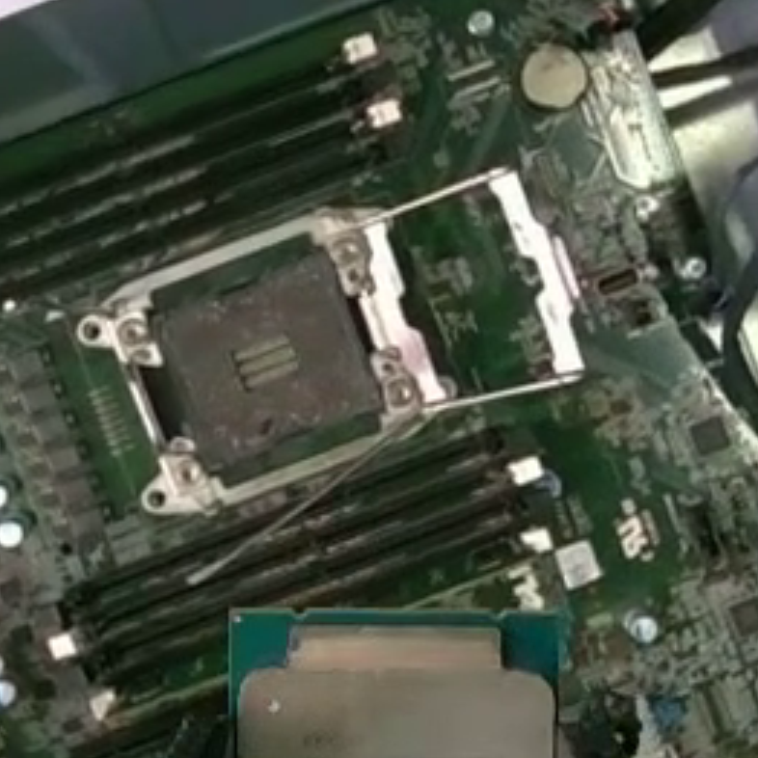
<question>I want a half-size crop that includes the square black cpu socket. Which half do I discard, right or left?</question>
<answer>right</answer>
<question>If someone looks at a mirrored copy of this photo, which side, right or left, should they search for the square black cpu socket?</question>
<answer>right</answer>
